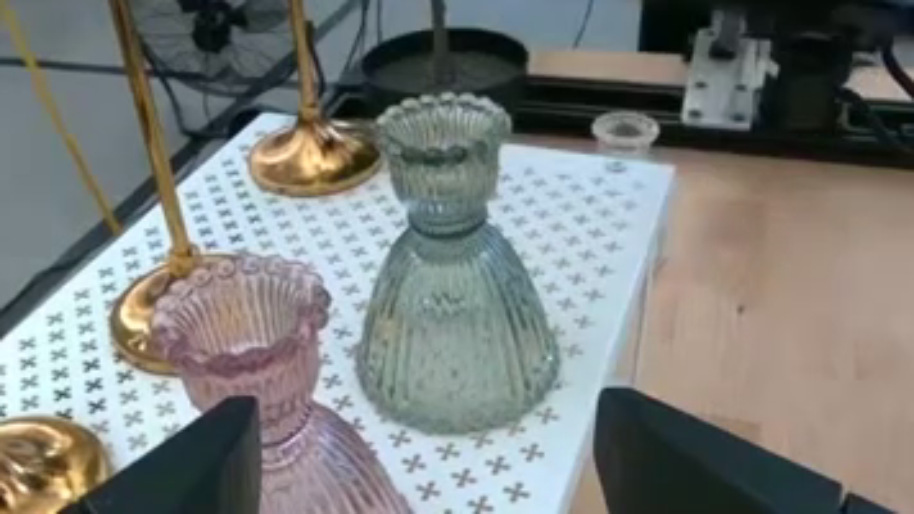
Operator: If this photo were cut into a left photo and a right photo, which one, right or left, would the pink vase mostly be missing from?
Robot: Right
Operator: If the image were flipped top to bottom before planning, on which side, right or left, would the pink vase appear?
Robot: Left
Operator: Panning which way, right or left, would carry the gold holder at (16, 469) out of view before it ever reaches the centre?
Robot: Right
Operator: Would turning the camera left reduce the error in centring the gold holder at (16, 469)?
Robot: Yes
